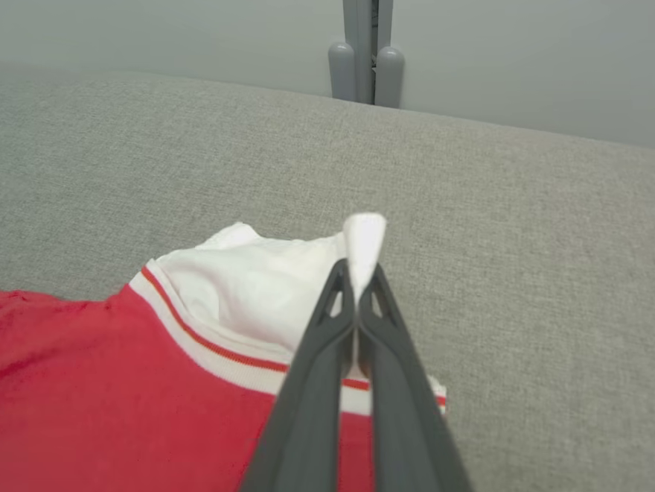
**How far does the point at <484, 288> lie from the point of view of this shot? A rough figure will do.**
Roughly 7 in.

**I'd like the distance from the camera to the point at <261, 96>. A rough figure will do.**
Roughly 11 in.

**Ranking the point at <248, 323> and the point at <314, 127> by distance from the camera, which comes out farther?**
The point at <314, 127>.

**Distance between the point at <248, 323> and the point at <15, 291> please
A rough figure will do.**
Roughly 5 in.

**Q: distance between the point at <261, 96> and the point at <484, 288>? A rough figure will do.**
Roughly 9 in.

